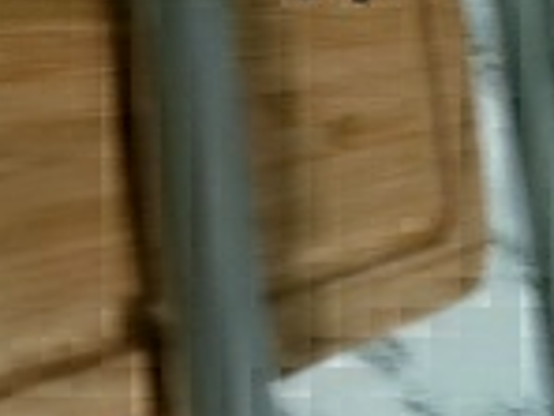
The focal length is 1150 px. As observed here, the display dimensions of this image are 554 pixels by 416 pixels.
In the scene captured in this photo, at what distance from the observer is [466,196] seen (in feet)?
0.918

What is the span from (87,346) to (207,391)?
0.021 m

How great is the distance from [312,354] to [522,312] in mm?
116

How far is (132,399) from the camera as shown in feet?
0.626

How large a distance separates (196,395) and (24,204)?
0.041m

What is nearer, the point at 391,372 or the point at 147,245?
the point at 147,245

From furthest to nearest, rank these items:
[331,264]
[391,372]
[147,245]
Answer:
1. [391,372]
2. [331,264]
3. [147,245]

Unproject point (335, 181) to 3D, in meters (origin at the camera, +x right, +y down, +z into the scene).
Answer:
(0.012, -0.005, 0.243)

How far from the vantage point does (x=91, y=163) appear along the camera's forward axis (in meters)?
0.191

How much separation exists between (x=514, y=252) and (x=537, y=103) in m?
0.047

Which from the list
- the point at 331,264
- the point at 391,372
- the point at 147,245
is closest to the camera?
the point at 147,245

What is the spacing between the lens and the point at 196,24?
0.193 m

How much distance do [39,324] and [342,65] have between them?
0.330 ft

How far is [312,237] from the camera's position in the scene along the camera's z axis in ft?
0.773

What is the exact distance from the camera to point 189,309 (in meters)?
0.187

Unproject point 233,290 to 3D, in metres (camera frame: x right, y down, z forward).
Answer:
(-0.007, 0.013, 0.188)

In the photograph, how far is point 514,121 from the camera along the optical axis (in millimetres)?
342

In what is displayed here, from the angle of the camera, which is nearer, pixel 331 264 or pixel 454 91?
pixel 331 264

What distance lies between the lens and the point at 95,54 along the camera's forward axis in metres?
0.195

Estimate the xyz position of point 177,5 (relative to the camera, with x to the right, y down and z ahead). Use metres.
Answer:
(-0.017, -0.034, 0.192)

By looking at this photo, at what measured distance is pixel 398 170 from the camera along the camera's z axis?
0.857 feet

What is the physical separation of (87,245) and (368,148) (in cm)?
8.5
